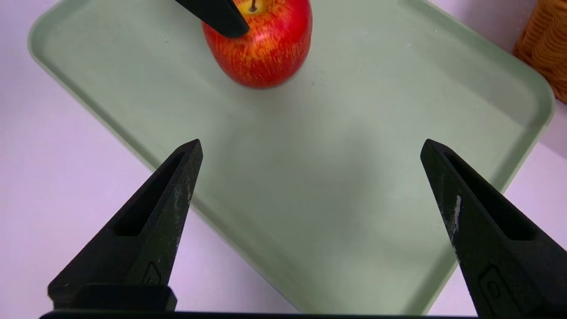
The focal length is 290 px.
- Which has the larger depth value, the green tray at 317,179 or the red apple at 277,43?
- The green tray
